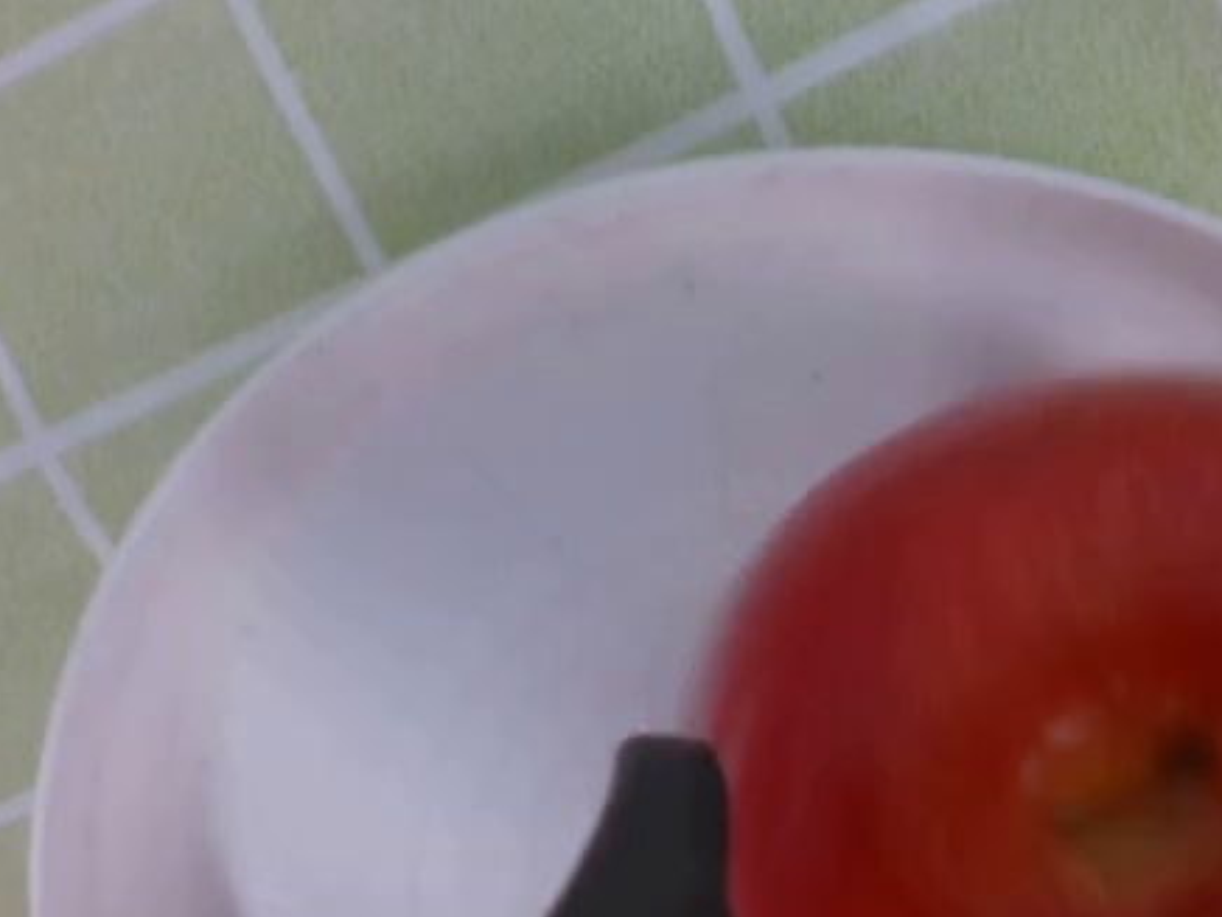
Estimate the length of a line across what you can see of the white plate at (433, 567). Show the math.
Real size ≈ 15.3 cm
Edges: (37, 905), (1196, 217)
Apparent size = sqrt((1196 - 37)^2 + (905 - 217)^2) = 1348 px
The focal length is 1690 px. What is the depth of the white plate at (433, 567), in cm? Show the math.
Depth = focal length * real size / apparent size = 1690 * 15.3 / 1348 = 19.2 cm
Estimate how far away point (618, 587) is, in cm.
20.3
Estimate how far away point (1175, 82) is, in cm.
18.1
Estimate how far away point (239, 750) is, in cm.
21.3
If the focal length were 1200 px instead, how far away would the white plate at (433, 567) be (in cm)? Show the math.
Depth = focal length * real size / apparent size = 1200 * 15.3 / 1348 = 13.6 cm
